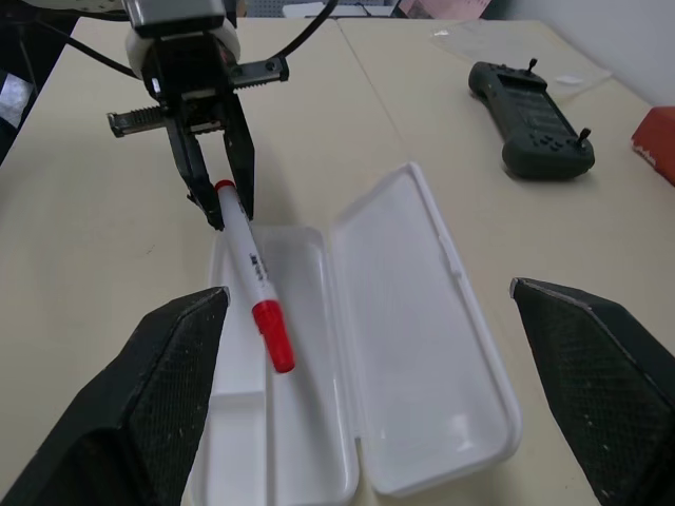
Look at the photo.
Of the two, the spot at pixel (347,205) and the spot at pixel (553,396), the one nearest the camera is the spot at pixel (553,396).
From where the picture was taken, the spot at pixel (398,349) is about 235mm away.
The distance of the spot at pixel (246,471) from the spot at pixel (398,349) is about 106mm.
Of the spot at pixel (469,40) and the spot at pixel (246,471), the one in front from the camera's view is the spot at pixel (246,471).
Between the spot at pixel (346,239) and the spot at pixel (384,452), the one lying at greater depth is the spot at pixel (346,239).
Between the spot at pixel (347,205) and the spot at pixel (469,40), the distance is 470mm.
